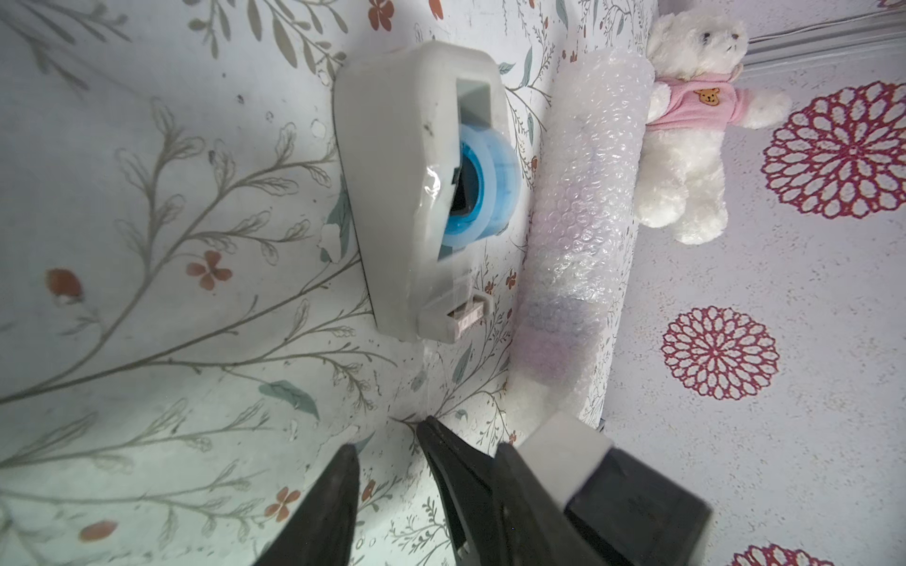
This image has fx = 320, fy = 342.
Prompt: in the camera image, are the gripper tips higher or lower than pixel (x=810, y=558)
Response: higher

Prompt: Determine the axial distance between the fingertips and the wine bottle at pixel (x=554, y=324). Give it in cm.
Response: 14.7

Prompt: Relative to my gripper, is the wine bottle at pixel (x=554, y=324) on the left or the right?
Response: right

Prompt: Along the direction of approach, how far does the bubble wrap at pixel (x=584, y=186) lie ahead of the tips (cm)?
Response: 18.1

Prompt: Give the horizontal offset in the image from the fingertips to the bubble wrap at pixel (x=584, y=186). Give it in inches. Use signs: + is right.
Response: +4.6

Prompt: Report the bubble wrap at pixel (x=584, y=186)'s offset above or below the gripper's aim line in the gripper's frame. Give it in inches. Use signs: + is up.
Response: +1.6

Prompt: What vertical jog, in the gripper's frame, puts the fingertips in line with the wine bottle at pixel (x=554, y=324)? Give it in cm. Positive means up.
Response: -5.5

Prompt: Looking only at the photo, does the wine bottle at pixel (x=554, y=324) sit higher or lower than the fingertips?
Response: higher

